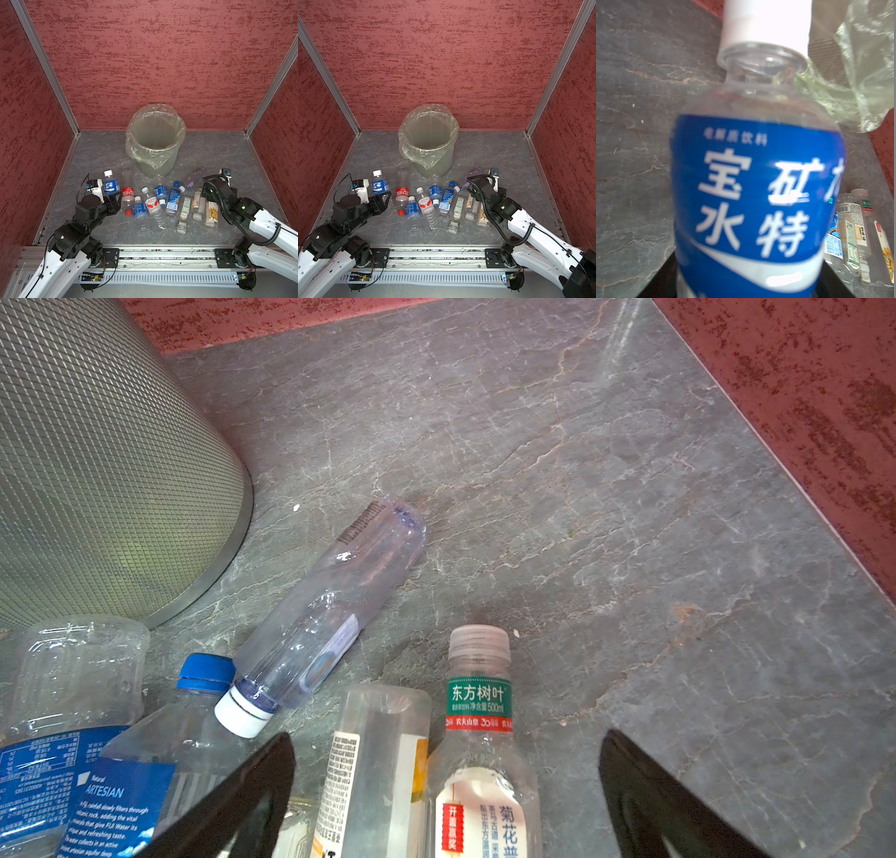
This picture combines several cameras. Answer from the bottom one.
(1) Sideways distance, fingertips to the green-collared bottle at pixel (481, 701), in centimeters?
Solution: right: 2.4
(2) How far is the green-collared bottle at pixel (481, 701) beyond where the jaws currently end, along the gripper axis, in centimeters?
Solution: 6.9
